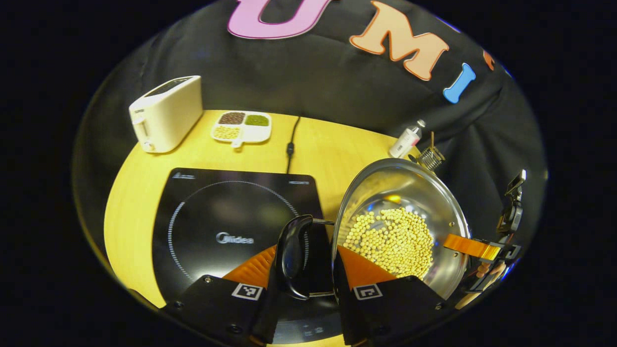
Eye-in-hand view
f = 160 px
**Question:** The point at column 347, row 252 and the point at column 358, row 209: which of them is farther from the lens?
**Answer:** the point at column 358, row 209

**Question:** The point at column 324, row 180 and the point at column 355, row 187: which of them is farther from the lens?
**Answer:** the point at column 324, row 180

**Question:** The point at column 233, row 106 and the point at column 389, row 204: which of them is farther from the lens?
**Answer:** the point at column 233, row 106

